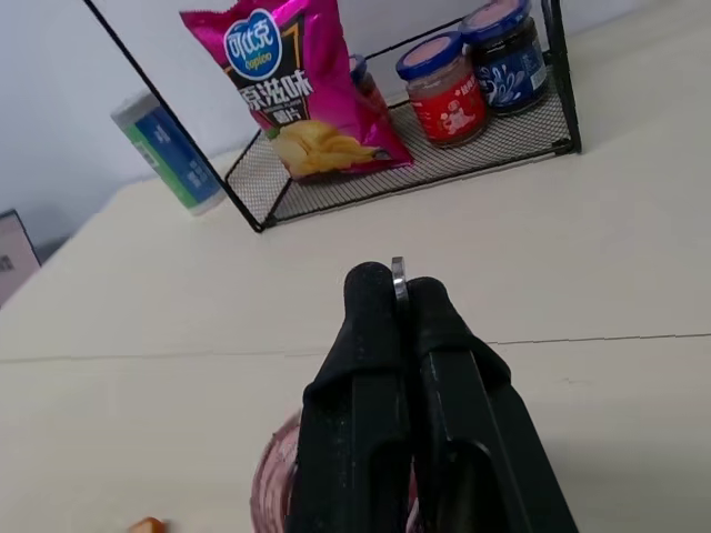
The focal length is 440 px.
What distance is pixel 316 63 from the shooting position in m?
0.341

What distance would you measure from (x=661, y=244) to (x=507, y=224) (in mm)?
90

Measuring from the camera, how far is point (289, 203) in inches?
18.16

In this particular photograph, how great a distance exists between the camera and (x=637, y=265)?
22.8 cm

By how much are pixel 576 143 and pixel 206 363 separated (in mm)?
315

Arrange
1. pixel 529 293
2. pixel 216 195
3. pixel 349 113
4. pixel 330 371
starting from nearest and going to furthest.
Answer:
pixel 330 371
pixel 529 293
pixel 349 113
pixel 216 195

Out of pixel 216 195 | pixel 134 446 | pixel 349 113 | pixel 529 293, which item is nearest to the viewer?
pixel 529 293

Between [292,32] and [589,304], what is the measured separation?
280 millimetres

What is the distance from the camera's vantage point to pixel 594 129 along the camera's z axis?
0.326 metres

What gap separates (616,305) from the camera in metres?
0.217

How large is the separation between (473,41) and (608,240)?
0.205 metres

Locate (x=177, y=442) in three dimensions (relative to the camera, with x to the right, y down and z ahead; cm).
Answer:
(-11.2, 11.6, 28.3)

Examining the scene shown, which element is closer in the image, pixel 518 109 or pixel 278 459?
pixel 278 459

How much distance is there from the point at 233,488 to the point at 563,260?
226mm

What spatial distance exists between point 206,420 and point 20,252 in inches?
34.99

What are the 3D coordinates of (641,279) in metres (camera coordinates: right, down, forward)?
(0.149, 0.007, 0.221)

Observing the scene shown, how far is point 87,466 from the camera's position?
305 millimetres

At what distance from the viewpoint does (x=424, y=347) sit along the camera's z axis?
7.0 centimetres

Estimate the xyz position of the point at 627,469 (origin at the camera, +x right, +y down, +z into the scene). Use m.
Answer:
(0.107, 0.079, 0.167)

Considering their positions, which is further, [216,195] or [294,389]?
[216,195]

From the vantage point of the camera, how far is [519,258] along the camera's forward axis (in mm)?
269

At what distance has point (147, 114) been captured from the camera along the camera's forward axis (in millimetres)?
492
